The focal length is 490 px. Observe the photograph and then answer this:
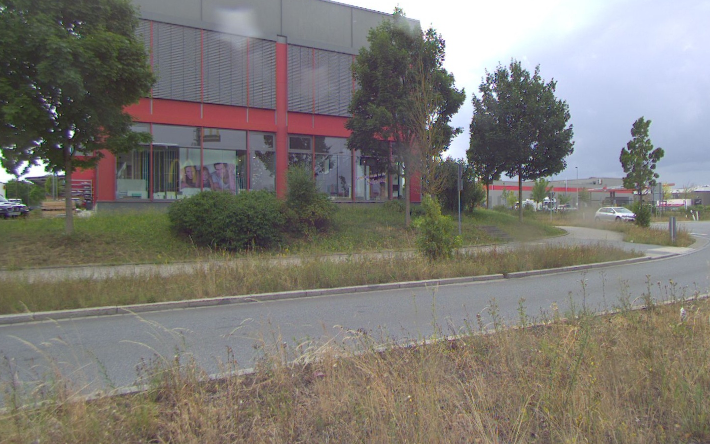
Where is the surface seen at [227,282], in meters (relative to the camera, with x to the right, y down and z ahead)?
(-2.43, 1.11, 9.34)

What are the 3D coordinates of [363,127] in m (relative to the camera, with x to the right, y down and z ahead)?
(0.34, -3.82, 20.29)

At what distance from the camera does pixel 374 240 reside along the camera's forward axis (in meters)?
18.4

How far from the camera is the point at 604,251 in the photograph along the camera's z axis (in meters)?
14.7

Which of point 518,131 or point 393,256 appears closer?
point 393,256

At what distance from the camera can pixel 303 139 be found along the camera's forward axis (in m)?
30.1

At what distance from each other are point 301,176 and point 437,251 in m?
7.21

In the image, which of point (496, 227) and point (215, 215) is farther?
point (496, 227)

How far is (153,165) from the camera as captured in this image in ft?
82.9

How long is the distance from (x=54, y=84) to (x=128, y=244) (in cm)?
473

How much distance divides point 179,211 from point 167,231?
4.31 ft

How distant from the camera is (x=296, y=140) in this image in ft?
102

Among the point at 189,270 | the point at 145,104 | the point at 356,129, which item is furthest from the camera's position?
the point at 145,104

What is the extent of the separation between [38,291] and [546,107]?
22202 mm

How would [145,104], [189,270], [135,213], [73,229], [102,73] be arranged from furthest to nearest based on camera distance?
[145,104], [135,213], [73,229], [102,73], [189,270]

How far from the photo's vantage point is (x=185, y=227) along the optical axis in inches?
659

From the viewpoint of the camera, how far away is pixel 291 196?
59.0ft

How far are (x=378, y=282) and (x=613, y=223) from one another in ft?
74.7

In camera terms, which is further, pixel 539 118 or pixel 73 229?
pixel 539 118

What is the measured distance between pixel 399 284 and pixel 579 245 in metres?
9.53

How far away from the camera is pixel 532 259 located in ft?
43.0

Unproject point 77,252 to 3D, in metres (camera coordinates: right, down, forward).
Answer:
(-7.63, 0.80, 13.53)

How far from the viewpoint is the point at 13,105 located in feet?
39.6
